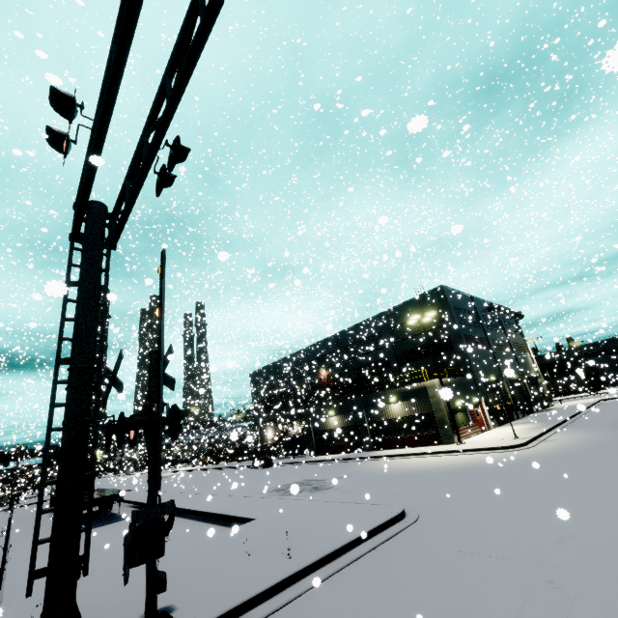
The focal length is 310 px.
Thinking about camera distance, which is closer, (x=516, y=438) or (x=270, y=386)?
(x=516, y=438)

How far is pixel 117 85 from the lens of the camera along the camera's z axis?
14.8 ft

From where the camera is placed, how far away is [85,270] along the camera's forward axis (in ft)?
23.4

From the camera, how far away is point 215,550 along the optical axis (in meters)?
9.20

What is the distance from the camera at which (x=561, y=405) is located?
141 feet

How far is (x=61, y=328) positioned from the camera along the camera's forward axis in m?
6.88

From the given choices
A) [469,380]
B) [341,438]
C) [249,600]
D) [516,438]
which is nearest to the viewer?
[249,600]

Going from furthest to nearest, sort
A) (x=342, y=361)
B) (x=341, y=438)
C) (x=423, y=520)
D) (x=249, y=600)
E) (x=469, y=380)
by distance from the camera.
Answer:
(x=342, y=361)
(x=341, y=438)
(x=469, y=380)
(x=423, y=520)
(x=249, y=600)

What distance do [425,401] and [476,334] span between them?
1459cm

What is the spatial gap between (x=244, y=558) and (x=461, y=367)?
1134 inches

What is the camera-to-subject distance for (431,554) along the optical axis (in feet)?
23.4

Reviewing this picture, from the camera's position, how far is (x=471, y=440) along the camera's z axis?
23172mm

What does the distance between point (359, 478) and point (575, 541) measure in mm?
12675

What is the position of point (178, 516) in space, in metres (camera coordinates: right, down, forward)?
(-7.50, 11.88, 17.72)

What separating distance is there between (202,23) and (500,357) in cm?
4315

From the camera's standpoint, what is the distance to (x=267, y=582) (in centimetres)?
651

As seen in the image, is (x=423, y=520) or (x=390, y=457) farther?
(x=390, y=457)

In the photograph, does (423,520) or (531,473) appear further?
(531,473)

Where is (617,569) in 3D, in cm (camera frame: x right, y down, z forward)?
(535, 452, 536)

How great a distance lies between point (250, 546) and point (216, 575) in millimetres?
1807

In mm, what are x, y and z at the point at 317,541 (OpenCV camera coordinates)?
(226, 6382, 8492)

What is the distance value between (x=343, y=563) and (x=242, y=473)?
2830 centimetres

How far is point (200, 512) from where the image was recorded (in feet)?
51.0
